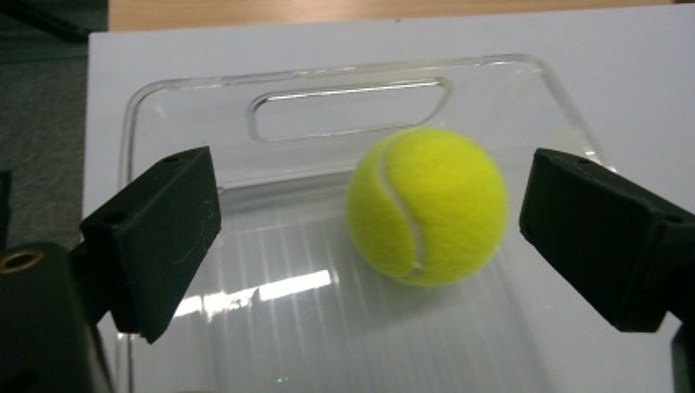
need width of the tennis ball
A. 2.6 centimetres
B. 9.1 centimetres
C. 6.0 centimetres
D. 3.9 centimetres
C
